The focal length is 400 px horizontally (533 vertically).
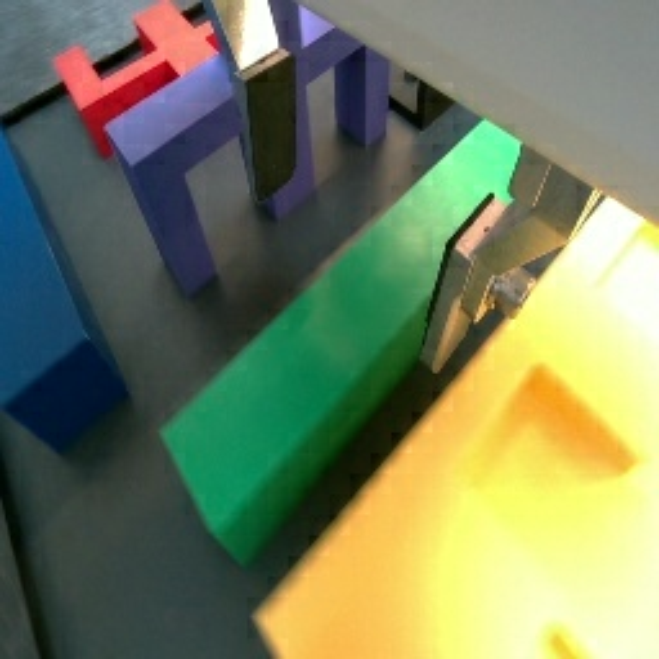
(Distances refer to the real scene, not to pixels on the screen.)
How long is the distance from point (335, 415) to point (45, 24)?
34.6cm

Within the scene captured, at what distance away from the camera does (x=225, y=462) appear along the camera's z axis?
0.139m

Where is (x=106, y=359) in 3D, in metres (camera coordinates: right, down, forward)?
(-0.099, 0.009, 0.185)

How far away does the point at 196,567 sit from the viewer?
6.27 inches

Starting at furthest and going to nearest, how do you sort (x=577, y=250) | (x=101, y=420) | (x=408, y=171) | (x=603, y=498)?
(x=408, y=171) → (x=101, y=420) → (x=577, y=250) → (x=603, y=498)

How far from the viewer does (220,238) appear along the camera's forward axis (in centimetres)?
23.9

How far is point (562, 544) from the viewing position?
0.110m

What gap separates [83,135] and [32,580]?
24.0cm

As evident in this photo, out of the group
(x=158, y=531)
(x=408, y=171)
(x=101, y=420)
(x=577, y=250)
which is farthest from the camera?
(x=408, y=171)

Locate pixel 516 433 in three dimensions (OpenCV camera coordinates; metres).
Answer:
(0.061, 0.024, 0.125)

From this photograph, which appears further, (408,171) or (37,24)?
(37,24)

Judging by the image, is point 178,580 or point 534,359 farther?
point 178,580

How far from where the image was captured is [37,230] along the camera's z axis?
199 mm

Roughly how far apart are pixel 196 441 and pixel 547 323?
0.123 meters

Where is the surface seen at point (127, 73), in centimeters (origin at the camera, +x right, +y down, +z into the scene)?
(-13.4, -13.4, 27.5)

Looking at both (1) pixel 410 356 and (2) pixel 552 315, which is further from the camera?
(1) pixel 410 356

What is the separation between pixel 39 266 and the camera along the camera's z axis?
7.40 inches

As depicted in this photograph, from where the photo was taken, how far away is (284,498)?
155 mm

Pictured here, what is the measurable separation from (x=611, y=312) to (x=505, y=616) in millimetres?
84

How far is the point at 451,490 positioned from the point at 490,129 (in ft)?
0.502

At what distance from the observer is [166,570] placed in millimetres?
160

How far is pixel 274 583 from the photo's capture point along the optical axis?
15.4 centimetres

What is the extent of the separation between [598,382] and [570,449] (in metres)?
0.017
